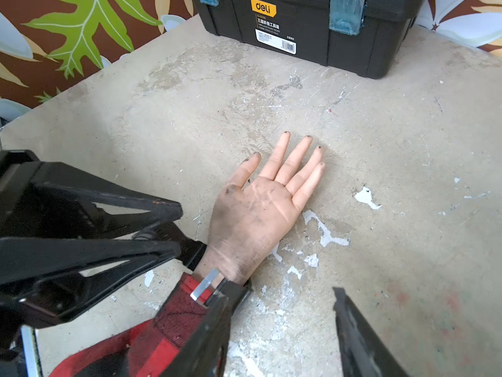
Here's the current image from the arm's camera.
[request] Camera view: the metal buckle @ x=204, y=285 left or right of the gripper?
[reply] left
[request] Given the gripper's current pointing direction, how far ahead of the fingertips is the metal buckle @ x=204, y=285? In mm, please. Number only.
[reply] 63
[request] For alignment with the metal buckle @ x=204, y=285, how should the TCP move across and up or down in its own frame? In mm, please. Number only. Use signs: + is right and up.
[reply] [-66, -62]
